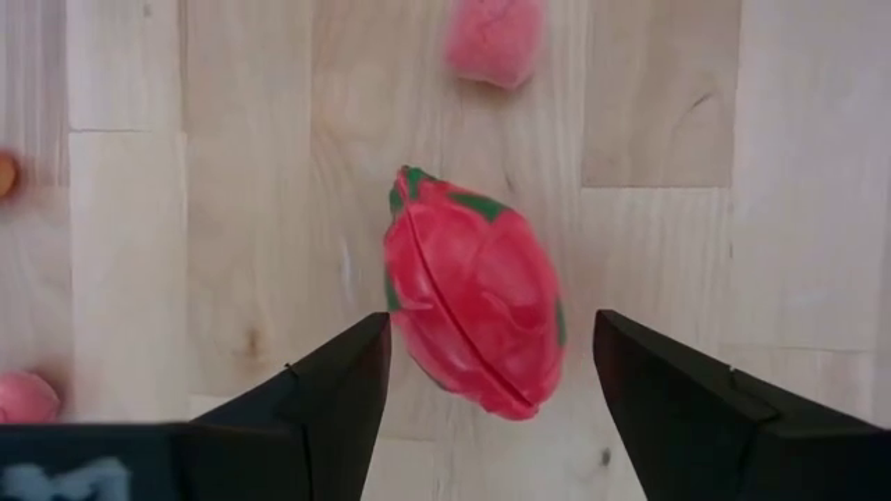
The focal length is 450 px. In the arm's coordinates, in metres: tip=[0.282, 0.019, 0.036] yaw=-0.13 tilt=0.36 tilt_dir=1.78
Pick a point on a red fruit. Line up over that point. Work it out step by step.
Red fruit: pixel (474, 306)
Spot straight below the gripper: (491, 328)
Error right in the picture ≈ -0.004 m
Error up in the picture ≈ 0.006 m
Picture right, in the arm's axes = (cos(yaw), sin(yaw)) = (cos(-0.13), sin(-0.13)) = (0.992, -0.130)
Picture up, in the arm's axes = (-sin(yaw), cos(yaw)) = (0.130, 0.992)
Move = error right · picture right + error up · picture up = -0.004 · (0.992, -0.130) + 0.006 · (0.130, 0.992) = (-0.003, 0.006) m
Goal = tip + move = (0.282, 0.019) + (-0.003, 0.006) = (0.279, 0.025) m
Length of the move = √((-0.003)² + 0.006²) = 0.007 m
Lined up before moving (within 0.02 m)? 0.007 < 0.02, so yes
